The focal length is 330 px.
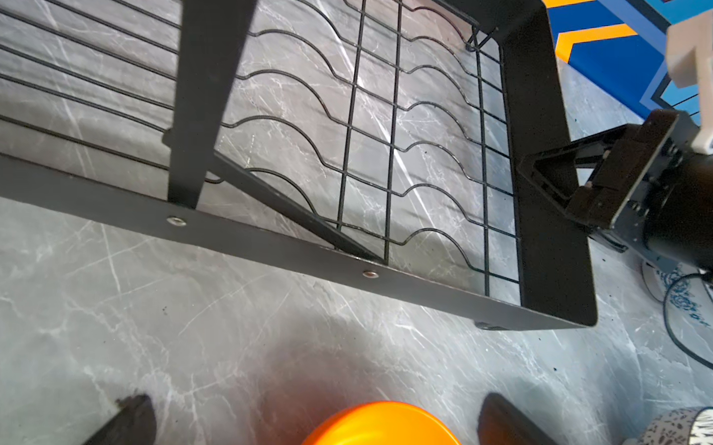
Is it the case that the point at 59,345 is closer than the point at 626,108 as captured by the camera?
Yes

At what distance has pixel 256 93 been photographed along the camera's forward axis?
23.1 cm

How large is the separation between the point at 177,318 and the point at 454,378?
7.69 inches

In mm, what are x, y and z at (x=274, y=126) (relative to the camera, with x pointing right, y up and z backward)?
(-59, 64, -231)

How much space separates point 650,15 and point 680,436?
1.482 feet

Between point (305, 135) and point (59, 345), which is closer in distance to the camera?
point (59, 345)

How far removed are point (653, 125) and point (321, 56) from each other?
211mm

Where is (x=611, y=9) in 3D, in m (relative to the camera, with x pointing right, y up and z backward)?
(0.317, 0.251, -0.460)

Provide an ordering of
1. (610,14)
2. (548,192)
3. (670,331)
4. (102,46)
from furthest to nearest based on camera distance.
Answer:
(610,14) → (670,331) → (548,192) → (102,46)

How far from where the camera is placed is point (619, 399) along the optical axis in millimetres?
337

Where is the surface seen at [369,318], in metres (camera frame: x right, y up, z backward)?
(0.008, -0.062, -0.233)

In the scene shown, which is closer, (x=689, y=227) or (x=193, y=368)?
(x=193, y=368)

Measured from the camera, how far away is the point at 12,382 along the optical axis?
0.135m

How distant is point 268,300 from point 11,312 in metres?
0.124

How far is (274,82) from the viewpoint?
9.43 inches

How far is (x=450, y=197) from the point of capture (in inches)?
11.62

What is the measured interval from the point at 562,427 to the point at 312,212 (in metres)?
0.266

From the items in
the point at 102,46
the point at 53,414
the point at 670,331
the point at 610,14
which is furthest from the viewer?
the point at 610,14

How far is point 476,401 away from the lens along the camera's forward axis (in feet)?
0.846

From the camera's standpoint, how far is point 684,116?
0.633ft

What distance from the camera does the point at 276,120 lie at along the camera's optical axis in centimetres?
23.3

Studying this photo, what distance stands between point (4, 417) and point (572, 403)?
0.384m

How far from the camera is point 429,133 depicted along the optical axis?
30.3 cm
